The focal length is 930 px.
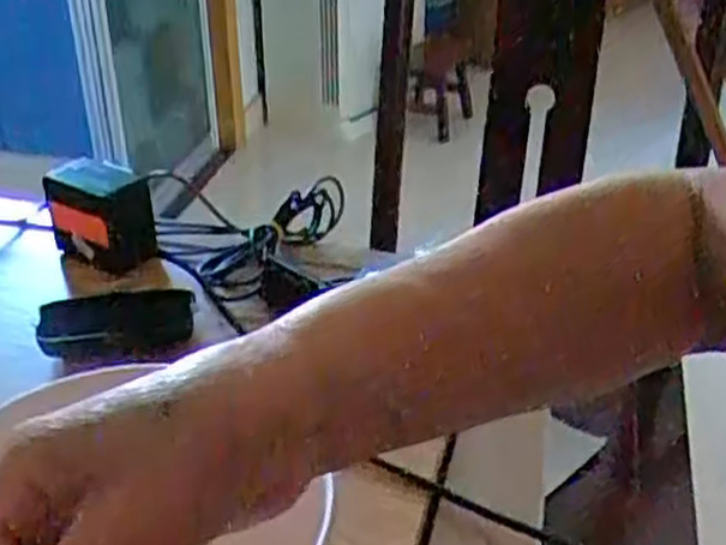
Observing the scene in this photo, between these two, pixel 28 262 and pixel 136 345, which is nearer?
pixel 136 345

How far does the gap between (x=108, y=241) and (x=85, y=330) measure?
0.411 ft

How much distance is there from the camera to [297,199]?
799 mm

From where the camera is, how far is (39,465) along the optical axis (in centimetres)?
26.9

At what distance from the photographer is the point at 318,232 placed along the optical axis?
0.83 m

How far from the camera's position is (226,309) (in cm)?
69.8

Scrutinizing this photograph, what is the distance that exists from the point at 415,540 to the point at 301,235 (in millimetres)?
373

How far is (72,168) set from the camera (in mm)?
742

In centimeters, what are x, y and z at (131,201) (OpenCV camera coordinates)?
(-18.7, -5.8, 74.3)

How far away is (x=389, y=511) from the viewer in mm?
503

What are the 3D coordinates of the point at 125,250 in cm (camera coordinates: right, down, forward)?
(-19.4, -1.8, 75.1)

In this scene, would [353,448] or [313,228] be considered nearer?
[353,448]

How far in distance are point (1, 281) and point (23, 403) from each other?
0.38 m

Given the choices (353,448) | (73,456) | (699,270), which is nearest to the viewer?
(73,456)

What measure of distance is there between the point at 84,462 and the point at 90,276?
50.3 centimetres

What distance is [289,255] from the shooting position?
774 mm

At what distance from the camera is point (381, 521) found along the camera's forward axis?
49.9 centimetres

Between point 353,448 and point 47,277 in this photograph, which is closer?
point 353,448

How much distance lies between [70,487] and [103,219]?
0.49 meters

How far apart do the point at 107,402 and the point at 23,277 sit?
51.4 centimetres

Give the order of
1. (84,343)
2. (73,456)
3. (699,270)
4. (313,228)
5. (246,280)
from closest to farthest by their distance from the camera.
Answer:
(73,456), (699,270), (84,343), (246,280), (313,228)

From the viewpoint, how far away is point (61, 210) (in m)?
0.74

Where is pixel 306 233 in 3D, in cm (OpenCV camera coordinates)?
(-5.0, -3.5, 82.2)
